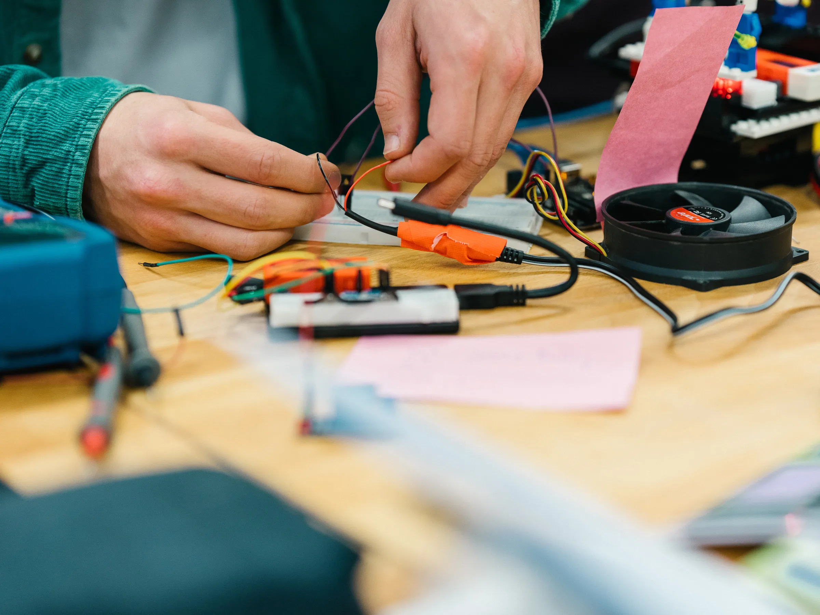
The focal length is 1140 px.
What is the real-world size of the pink sticky note seen at <503, 369> at its longest? Answer in centimetres. Answer in JSON.
Answer: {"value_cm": 11.8}
Estimate the actual length of the black plastic housing seen at <696, 249>. Answer in centimetres. Answer in JSON.
Answer: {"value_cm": 10.2}
Camera distance of the black plastic housing seen at <696, 249>? Answer in centimetres. Answer in JSON.
Answer: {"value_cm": 51.9}
